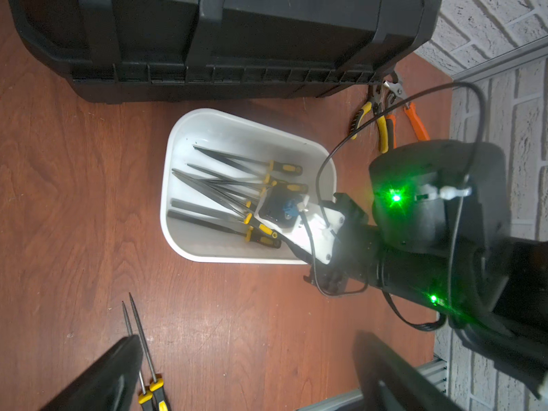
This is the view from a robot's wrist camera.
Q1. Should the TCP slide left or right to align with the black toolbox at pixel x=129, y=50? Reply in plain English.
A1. Looks like left.

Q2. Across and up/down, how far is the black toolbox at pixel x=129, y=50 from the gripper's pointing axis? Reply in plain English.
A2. The in-plane displacement from the gripper axis to the black toolbox at pixel x=129, y=50 amounts to 3.7 inches left and 4.4 inches up.

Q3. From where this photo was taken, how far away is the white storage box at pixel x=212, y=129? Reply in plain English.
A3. Looks like 12.0 inches.

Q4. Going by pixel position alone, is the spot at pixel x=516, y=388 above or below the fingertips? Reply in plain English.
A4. In the 2D image, the spot at pixel x=516, y=388 is below the fingertips.

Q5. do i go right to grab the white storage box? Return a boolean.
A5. False

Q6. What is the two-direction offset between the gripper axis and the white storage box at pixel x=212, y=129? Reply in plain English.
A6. Move the gripper 1.9 inches left and 1.6 inches up.

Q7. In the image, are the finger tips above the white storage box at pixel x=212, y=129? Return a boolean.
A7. False.

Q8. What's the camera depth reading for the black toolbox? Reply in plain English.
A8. About 7.2 inches.

